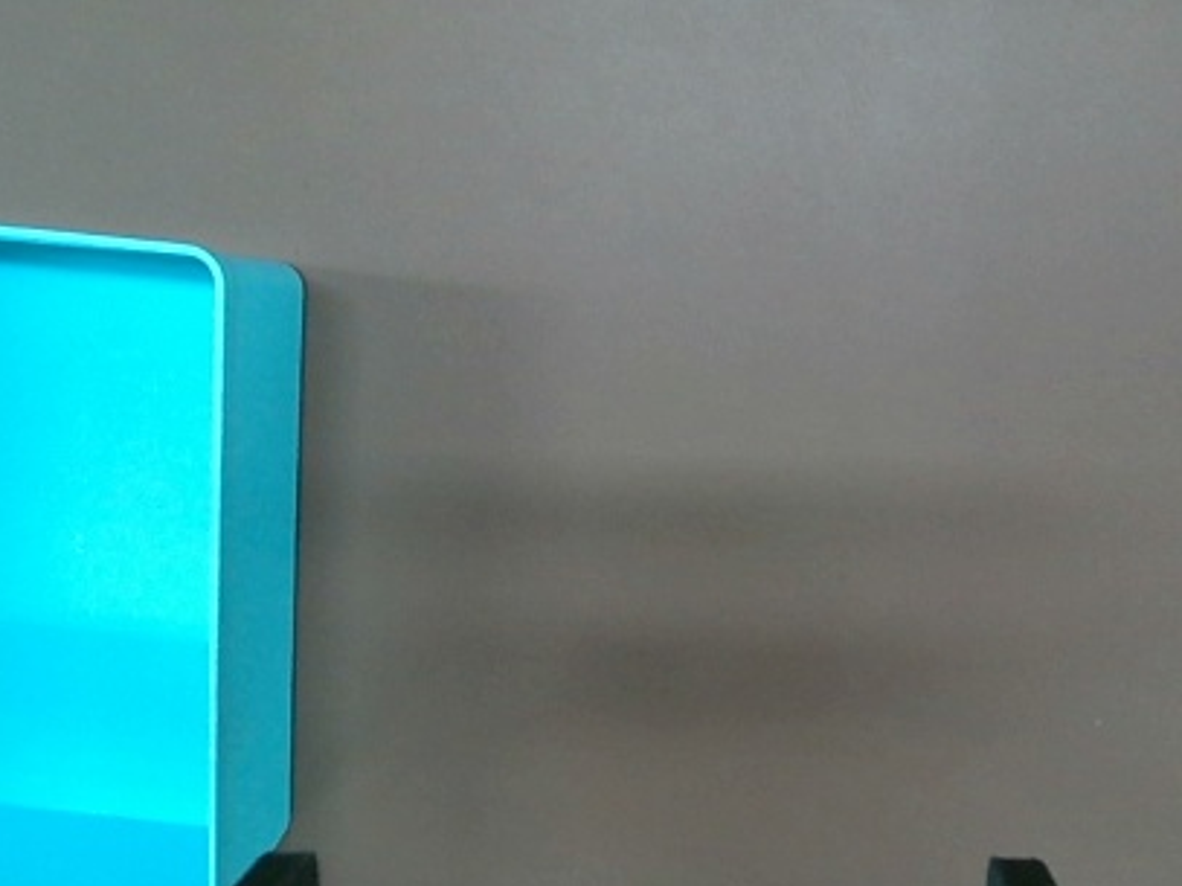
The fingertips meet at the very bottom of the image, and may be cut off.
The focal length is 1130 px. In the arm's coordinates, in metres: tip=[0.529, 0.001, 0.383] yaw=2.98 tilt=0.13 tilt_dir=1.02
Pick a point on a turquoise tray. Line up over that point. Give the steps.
Turquoise tray: pixel (259, 585)
Where the gripper would land: (747, 413)
Gap right in the picture ≈ -0.223 m
Gap up in the picture ≈ -0.068 m
Picture right, in the arm's axes = (cos(yaw), sin(yaw)) = (cos(2.98), sin(2.98)) = (-0.987, 0.161)
Picture up, in the arm's axes = (-sin(yaw), cos(yaw)) = (-0.161, -0.987)
Move = gap right × picture right + gap up × picture up = -0.223 × (-0.987, 0.161) + (-0.068) × (-0.161, -0.987) = (0.231, 0.031) m
Target = tip + move = (0.529, 0.001) + (0.231, 0.031) = (0.760, 0.032) m
Distance to move = √(0.231² + 0.031²) = 0.233 m
Lined up before moving (within 0.02 m)? 0.233 ≥ 0.02, so no
